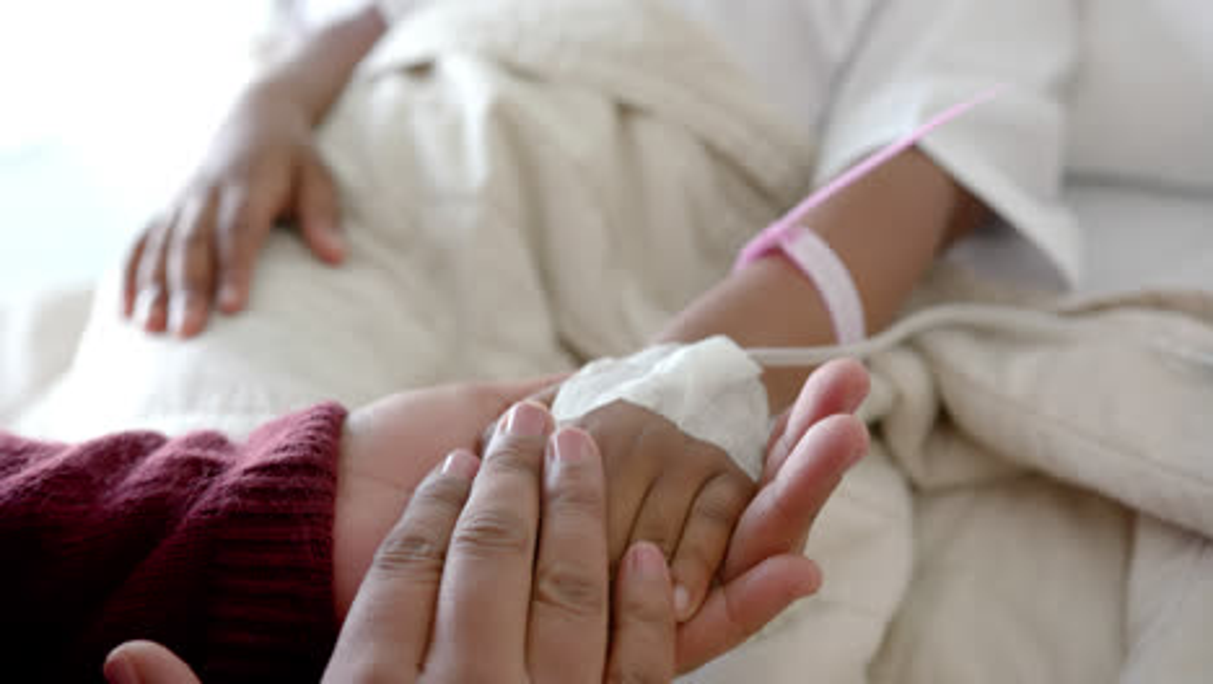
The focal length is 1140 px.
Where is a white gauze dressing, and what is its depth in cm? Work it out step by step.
Pixel: (682, 395)
Edge pixels: (568, 379), (768, 410)
Size in the image = √((768 - 568)² + (410 - 379)²) = 202 px
Real size ≈ 7.0 cm
Distance = focal length × real size / size in the image = 1140 × 7.0 / 202 = 39.5 cm
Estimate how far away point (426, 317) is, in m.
0.523
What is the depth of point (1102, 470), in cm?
42.3
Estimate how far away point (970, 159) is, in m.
0.528
